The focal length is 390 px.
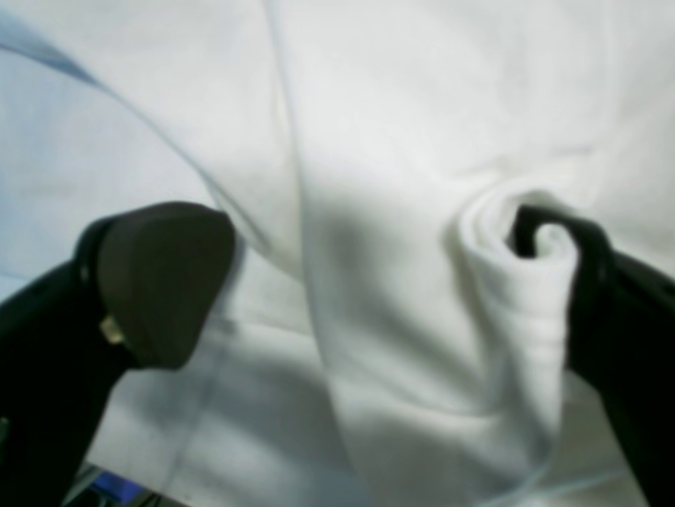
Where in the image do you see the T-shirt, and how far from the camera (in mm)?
[397,141], 127 mm

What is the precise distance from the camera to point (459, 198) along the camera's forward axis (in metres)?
0.123

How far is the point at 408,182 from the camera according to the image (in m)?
0.124

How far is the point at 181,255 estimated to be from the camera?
4.27 inches

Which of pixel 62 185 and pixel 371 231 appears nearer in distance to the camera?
pixel 371 231

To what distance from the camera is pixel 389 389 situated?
0.128 m

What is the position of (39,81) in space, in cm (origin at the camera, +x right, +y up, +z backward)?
(-12.6, 7.3, -16.8)

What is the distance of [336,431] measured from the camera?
0.464 ft

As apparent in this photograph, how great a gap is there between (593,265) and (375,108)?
0.082 metres

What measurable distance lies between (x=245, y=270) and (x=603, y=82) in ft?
0.440

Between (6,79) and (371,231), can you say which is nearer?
(371,231)

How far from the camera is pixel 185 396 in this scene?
16.1 cm

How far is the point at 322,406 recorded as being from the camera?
0.143m

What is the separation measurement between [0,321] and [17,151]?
0.140 m

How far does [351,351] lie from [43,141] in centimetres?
16.0

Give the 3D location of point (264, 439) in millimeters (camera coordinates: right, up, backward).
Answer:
(-28, -73, -153)

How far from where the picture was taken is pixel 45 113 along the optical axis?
17.0cm
